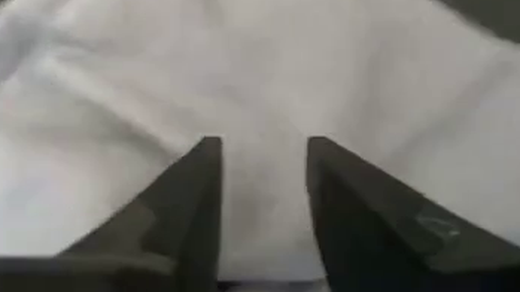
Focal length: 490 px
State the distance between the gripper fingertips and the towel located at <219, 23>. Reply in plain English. The towel located at <219, 23> is 90 mm away.
